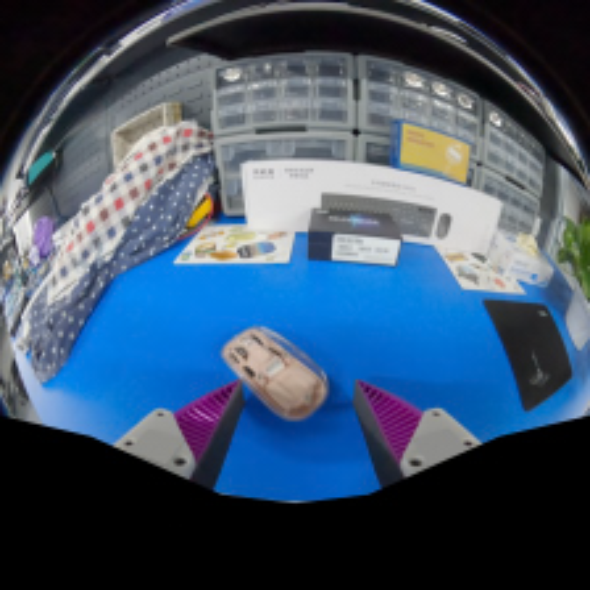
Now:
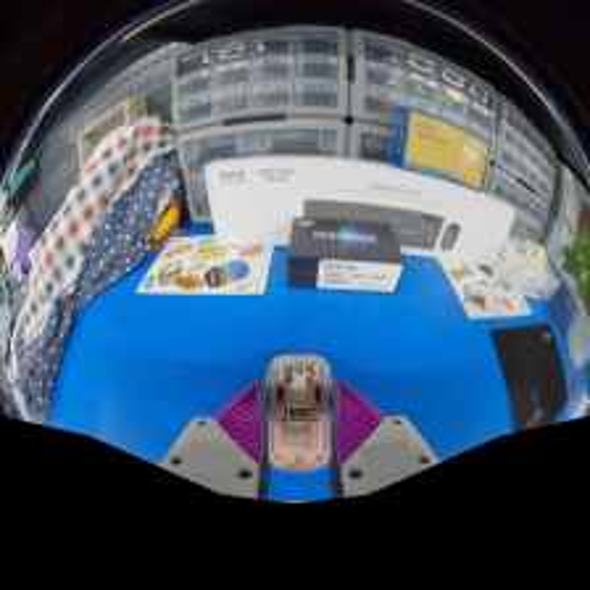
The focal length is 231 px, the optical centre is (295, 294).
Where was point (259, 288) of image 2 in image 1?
[284, 259]
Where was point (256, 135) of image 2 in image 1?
[282, 143]
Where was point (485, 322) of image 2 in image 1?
[478, 293]
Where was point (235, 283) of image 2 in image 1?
[264, 255]
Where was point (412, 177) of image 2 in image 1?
[407, 176]
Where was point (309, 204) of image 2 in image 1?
[325, 197]
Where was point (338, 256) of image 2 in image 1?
[348, 232]
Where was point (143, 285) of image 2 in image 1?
[180, 258]
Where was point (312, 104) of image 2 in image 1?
[326, 118]
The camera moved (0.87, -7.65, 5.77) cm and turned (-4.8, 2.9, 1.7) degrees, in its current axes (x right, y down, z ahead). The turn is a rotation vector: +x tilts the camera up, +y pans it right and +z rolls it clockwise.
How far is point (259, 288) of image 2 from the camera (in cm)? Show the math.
Match in image 1: (284, 259)
Lens distortion: small
Corrected for the turn = (284, 259) rotated by (4.8, -2.9, -1.7) degrees = (271, 239)
Disparity in y = 239 - 288 = -49 px
Pixels from centre = 239 - 294 = -55 px
Depth = (focal length * move down - pixels from centre * move ahead) / disparity = (231 * (-7.65) - (-55) * 5.77) / (-49) = (-1767.15 - (-317.35)) / (-49) = -1449.8 / (-49) = 29.6 cm
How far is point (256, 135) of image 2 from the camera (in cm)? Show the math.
Match in image 1: (282, 143)
Lens distortion: too large to triangulate
Depth by eye ~ 29.1 cm
